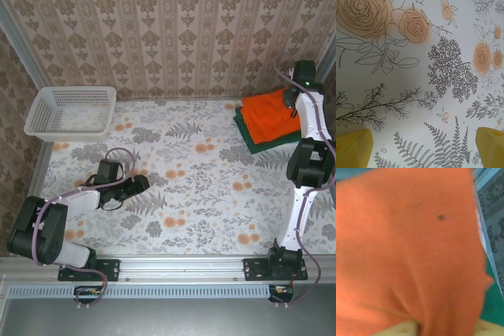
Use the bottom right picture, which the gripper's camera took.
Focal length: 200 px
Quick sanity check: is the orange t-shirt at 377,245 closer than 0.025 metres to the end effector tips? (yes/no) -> no
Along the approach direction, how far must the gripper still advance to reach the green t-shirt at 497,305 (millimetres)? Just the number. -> 92
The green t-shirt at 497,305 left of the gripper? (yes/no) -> no
